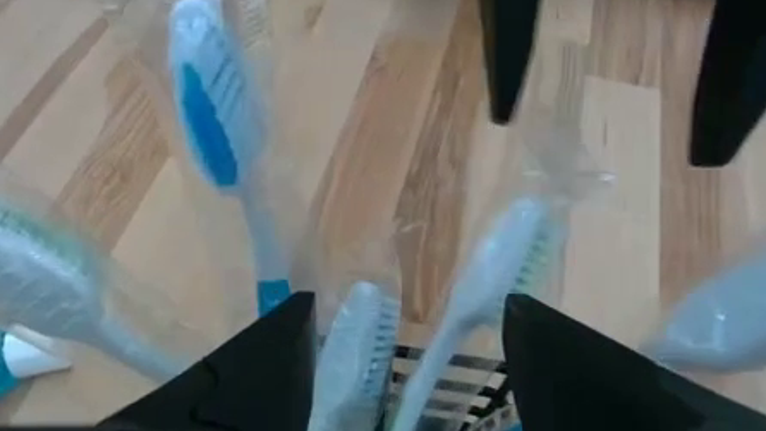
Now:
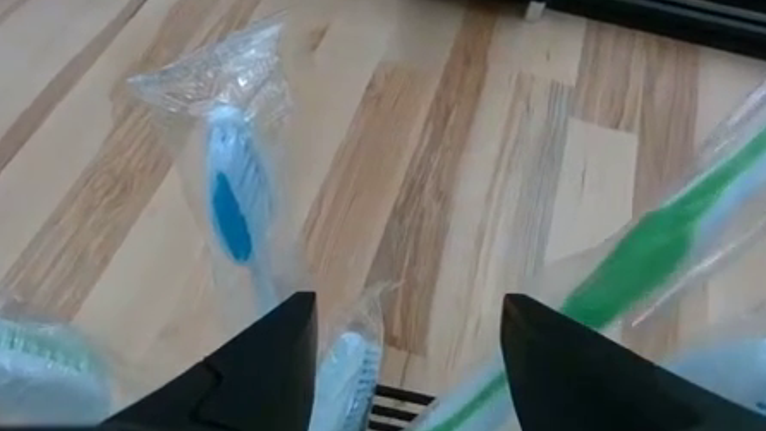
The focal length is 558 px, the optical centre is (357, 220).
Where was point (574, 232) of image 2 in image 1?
[600, 192]
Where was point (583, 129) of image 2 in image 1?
[601, 87]
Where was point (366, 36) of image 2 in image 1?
[366, 9]
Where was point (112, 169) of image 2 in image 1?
[110, 158]
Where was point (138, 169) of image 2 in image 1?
[136, 156]
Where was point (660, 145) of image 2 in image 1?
[684, 97]
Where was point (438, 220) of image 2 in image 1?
[455, 188]
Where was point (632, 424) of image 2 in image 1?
on the gripper
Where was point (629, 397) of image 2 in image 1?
on the gripper
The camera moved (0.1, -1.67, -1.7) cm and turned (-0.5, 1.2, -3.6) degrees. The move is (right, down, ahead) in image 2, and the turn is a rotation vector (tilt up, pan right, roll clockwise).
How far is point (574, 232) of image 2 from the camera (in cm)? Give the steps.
Match in image 1: (600, 192)
Lens distortion: small
With the camera's turn undone = (600, 192) rotated by (0.5, -1.2, 3.6) degrees = (588, 202)
Parallax in y = 202 - 232 = -30 px
Pixels from centre = 202 - 220 = -18 px
Depth = (focal length × move down - pixels from centre × move ahead) / parallax = (558 × (-1.67) - (-18) × (-1.7)) / (-30) = (-931.86 - 30.6) / (-30) = -962.46 / (-30) = 32.1 cm
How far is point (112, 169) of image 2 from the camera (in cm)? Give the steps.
Match in image 1: (110, 158)
Lens distortion: small
With the camera's turn undone = (110, 158) rotated by (0.5, -1.2, 3.6) degrees = (100, 137)
Parallax in y = 137 - 169 = -32 px
Pixels from centre = 137 - 220 = -83 px
Depth = (focal length × move down - pixels from centre × move ahead) / parallax = (558 × (-1.67) - (-83) × (-1.7)) / (-32) = (-931.86 - 141.1) / (-32) = -1072.96 / (-32) = 33.5 cm
